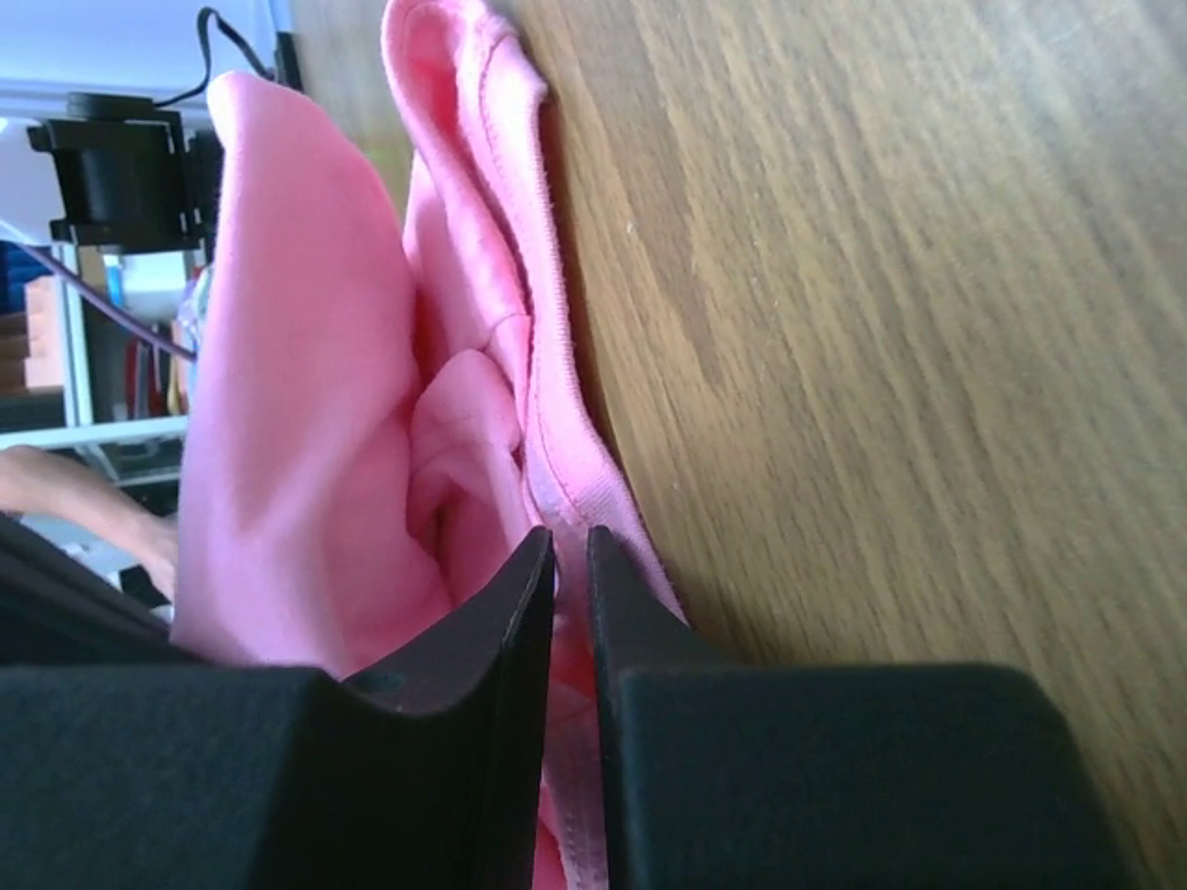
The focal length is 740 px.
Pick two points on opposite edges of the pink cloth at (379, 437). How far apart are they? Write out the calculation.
True size ≈ 8.0 cm
Opposite edges: (189, 429), (601, 448)
Apparent size = sqrt((601 - 189)^2 + (448 - 429)^2) = 412 px
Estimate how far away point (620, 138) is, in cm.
12.5
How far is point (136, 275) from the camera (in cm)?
200.5
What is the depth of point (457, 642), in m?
0.089
